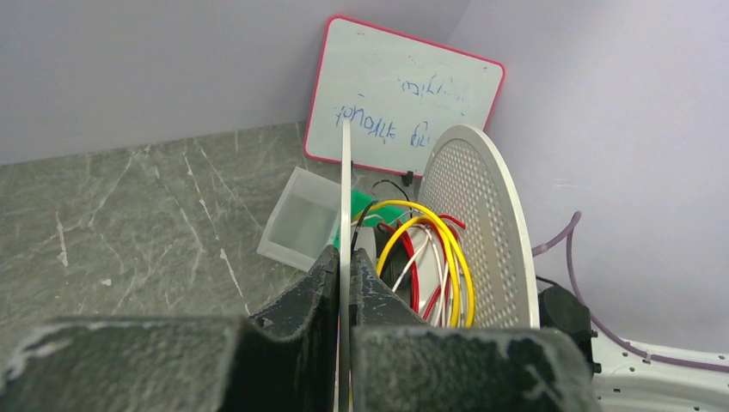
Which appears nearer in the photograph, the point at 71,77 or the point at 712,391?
the point at 712,391

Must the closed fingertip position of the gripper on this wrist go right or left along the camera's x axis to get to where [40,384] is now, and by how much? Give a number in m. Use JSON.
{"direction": "left", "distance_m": 0.021}

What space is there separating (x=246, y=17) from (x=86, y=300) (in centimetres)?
53.0

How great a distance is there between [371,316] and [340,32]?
2.517 ft

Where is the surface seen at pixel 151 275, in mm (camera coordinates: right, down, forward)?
(-350, 111, 609)

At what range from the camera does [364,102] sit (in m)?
0.813

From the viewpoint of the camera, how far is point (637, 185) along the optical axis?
687mm

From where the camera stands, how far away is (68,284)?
0.562 meters

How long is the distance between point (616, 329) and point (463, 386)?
0.957 metres

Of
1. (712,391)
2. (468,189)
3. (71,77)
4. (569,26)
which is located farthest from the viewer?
(569,26)

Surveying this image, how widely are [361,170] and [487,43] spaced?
1.376ft

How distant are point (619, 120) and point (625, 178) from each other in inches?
4.38

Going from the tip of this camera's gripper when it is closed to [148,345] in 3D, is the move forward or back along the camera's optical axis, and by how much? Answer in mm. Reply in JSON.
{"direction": "back", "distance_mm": 116}

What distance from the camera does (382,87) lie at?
807mm

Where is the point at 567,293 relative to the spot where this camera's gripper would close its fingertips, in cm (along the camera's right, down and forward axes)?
(25.4, 8.7, 29.8)

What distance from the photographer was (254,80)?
76.0 centimetres

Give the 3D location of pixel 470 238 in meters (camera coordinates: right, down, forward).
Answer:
(0.049, 0.014, 0.170)

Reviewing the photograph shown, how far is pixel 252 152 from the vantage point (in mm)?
819

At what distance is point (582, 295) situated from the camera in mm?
832

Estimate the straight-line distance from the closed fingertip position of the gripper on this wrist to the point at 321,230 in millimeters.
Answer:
623

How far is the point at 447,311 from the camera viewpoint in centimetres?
17.3

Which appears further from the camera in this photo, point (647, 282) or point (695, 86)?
point (647, 282)

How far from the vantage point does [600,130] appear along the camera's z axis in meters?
0.714

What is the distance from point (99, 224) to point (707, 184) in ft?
3.340

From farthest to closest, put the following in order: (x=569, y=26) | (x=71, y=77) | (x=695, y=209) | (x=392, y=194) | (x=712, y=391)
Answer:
(x=392, y=194) > (x=569, y=26) > (x=695, y=209) > (x=71, y=77) > (x=712, y=391)

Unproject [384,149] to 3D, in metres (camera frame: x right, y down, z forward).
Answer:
(0.049, -0.137, 0.867)

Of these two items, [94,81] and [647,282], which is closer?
[94,81]
